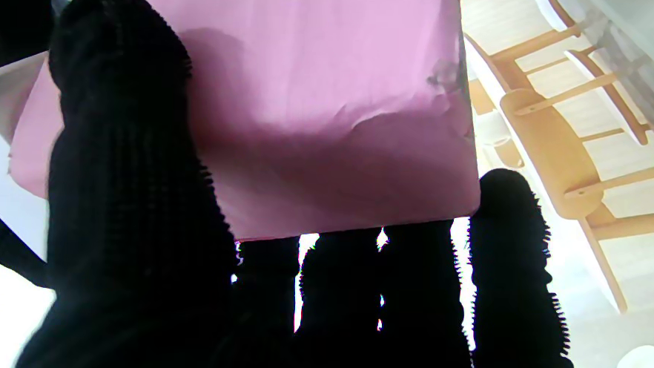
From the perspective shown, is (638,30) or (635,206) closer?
(638,30)

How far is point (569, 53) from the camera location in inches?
19.57

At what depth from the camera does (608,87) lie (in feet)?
1.485

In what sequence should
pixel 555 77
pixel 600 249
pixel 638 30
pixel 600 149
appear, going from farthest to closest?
pixel 555 77 → pixel 600 149 → pixel 600 249 → pixel 638 30

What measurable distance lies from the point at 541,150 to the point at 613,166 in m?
0.070

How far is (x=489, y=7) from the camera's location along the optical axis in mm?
581

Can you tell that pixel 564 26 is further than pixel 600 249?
Yes

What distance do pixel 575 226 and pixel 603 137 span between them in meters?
0.112

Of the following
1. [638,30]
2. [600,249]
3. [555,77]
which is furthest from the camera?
[555,77]

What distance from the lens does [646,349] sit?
12.76 inches

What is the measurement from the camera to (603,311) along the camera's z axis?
347 mm

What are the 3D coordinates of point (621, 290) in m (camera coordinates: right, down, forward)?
(0.267, 0.096, 0.350)

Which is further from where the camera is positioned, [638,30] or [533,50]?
[533,50]

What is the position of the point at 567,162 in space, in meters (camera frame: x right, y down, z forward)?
(0.256, -0.022, 0.422)

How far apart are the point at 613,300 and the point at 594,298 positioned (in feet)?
0.050

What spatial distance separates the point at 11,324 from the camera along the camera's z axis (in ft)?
2.123

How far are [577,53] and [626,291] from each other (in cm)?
29.6

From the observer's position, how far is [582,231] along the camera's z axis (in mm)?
385

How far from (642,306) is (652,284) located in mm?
24

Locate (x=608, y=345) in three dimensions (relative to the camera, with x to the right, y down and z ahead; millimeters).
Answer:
(244, 139, 333)

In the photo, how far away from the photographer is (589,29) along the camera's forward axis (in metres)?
0.471

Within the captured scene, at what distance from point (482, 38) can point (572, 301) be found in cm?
36.6

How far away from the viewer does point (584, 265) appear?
0.370 m
